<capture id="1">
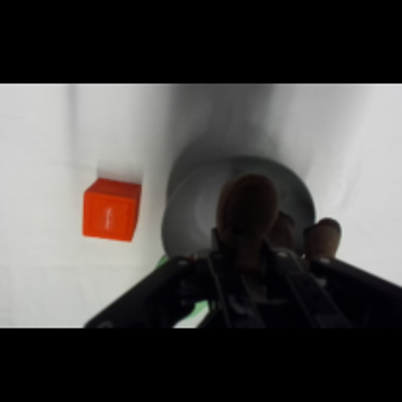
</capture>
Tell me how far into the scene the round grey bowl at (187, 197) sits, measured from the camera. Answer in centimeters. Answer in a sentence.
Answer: The estimated depth of the round grey bowl at (187, 197) from the camera is 29 cm.
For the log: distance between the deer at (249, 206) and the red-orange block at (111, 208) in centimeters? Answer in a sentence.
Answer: The red-orange block at (111, 208) lies at a distance from the deer at (249, 206) of about 17 cm.
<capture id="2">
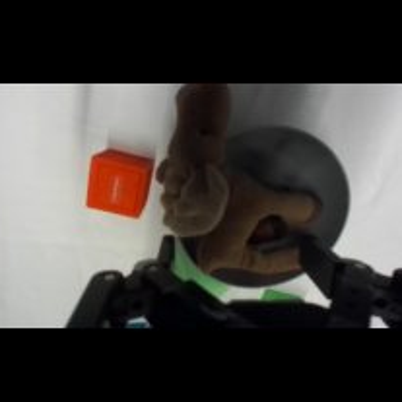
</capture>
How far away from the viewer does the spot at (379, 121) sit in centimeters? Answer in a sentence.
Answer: Along the camera's viewing axis, the spot at (379, 121) is 27 cm out.
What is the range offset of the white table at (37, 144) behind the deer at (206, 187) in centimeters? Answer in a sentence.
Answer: How much farther the white table at (37, 144) is than the deer at (206, 187) from the camera: 9 cm.
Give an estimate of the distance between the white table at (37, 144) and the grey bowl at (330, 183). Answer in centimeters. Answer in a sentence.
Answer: The white table at (37, 144) and the grey bowl at (330, 183) are 32 cm apart.
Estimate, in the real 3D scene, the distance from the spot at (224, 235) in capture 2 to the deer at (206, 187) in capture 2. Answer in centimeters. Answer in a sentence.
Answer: Between the spot at (224, 235) in capture 2 and the deer at (206, 187) in capture 2, the distance is 7 cm.
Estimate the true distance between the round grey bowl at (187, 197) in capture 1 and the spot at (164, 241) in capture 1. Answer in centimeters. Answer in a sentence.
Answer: The spot at (164, 241) in capture 1 lies at a distance from the round grey bowl at (187, 197) in capture 1 of about 7 cm.
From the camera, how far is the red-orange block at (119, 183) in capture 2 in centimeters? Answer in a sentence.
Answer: Seen from the camera, the red-orange block at (119, 183) in capture 2 lies at a depth of 23 cm.
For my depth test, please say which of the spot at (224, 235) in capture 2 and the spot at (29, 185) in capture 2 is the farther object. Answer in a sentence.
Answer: Depth comparison of the spot at (224, 235) in capture 2 and the spot at (29, 185) in capture 2: the farther is the spot at (29, 185) in capture 2.
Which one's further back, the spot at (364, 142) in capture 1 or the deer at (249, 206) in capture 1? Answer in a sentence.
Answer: Given the spot at (364, 142) in capture 1 and the deer at (249, 206) in capture 1, the farther one from the lens is the spot at (364, 142) in capture 1.
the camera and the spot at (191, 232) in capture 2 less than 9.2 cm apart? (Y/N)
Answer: N
